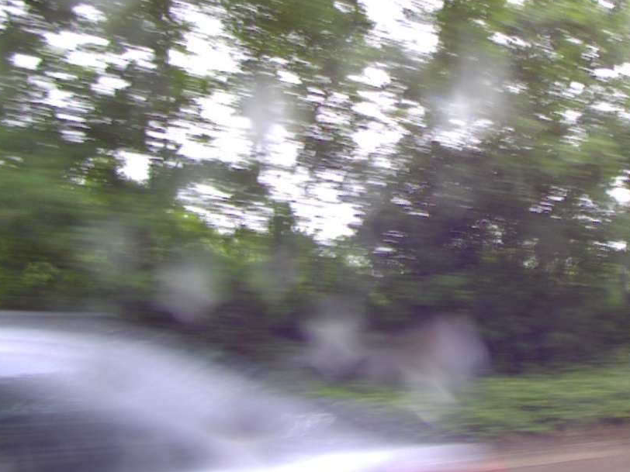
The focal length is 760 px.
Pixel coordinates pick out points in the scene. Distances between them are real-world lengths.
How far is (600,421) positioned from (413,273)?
9.08ft

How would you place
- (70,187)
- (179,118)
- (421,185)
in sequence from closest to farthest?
(70,187), (421,185), (179,118)

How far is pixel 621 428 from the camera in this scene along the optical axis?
7.38 m

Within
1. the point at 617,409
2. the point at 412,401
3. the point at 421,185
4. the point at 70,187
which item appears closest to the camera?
the point at 412,401

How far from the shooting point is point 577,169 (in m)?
6.74

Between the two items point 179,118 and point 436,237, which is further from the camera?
point 179,118

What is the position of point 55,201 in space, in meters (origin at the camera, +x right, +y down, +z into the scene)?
(-1.92, -0.23, 6.07)

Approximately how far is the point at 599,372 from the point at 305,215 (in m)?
3.97

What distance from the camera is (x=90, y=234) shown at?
6.08m

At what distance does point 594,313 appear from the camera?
10.7 meters

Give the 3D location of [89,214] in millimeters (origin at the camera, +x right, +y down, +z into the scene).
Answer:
(-1776, -158, 6421)

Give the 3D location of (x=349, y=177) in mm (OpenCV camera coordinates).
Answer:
(374, -570, 7951)

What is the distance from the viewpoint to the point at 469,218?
9.22 m

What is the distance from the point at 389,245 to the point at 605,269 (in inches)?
121

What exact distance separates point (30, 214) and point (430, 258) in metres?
3.99

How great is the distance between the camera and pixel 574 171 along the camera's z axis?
23.9 ft

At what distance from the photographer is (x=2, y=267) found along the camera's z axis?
24.5 ft

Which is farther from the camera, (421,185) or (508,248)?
(508,248)

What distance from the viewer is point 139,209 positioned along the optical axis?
7.42 meters

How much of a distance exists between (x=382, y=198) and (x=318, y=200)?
188cm

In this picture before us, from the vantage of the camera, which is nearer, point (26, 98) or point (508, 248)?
point (26, 98)

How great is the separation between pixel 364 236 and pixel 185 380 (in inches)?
284

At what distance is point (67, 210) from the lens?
6.58 metres
